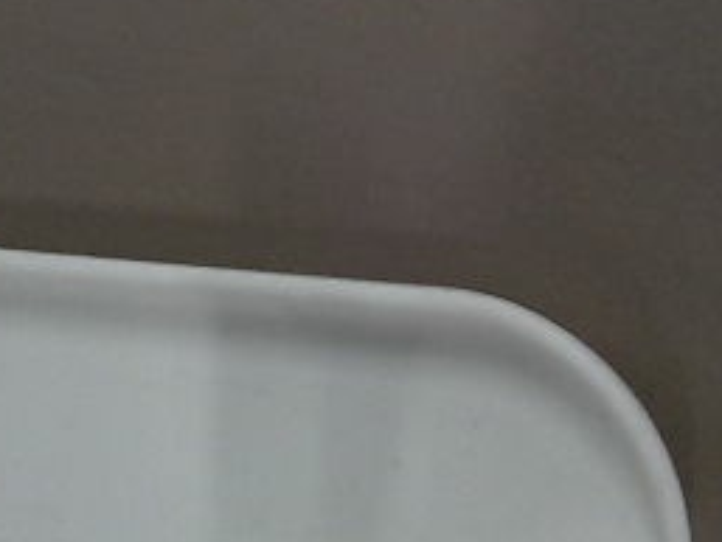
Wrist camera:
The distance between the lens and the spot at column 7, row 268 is 21.9 cm.
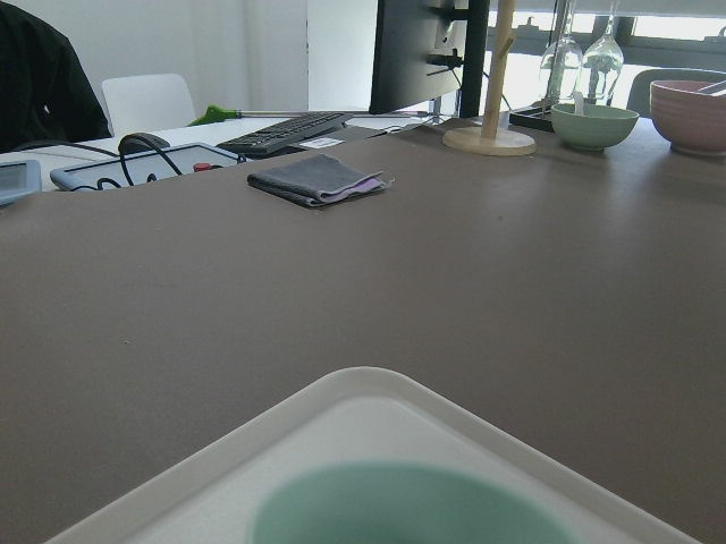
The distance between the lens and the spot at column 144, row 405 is 28.4 cm.
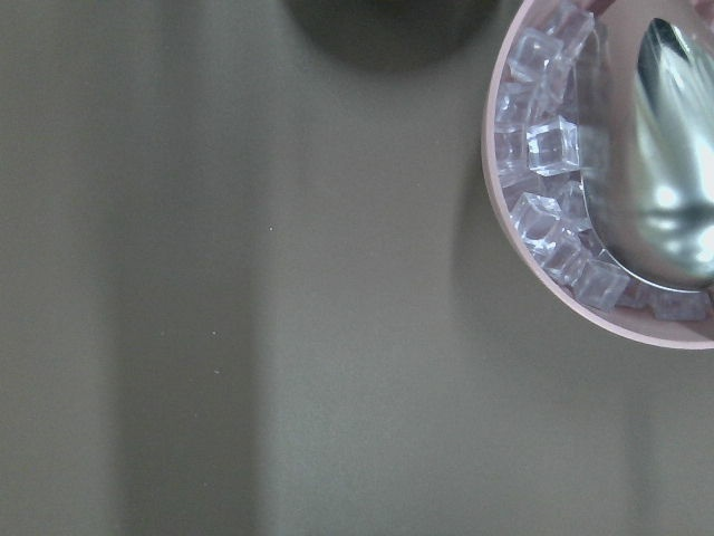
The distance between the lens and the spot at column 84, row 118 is 31.5 cm.
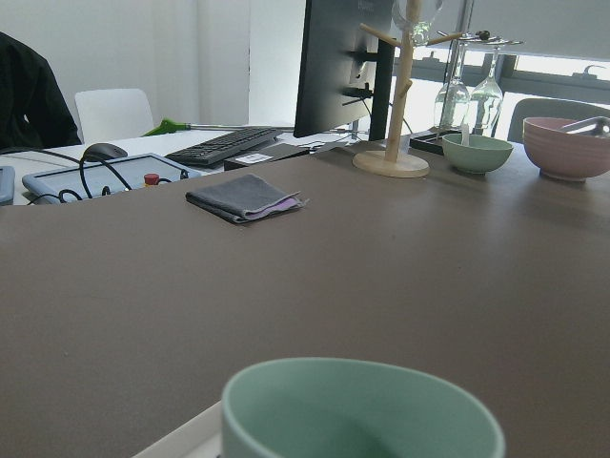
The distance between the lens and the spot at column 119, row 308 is 38.7 cm.
